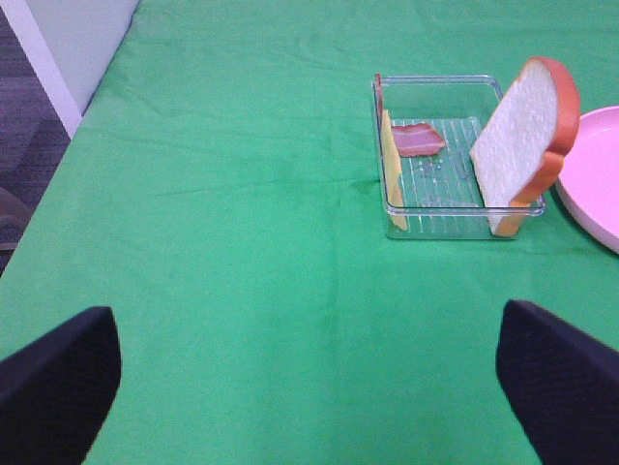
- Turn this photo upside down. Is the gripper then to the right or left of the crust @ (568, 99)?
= right
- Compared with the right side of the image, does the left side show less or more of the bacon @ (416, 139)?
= less
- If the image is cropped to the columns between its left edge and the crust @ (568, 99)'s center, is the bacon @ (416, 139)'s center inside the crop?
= yes
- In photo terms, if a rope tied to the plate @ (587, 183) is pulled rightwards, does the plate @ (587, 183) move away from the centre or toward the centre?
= away from the centre
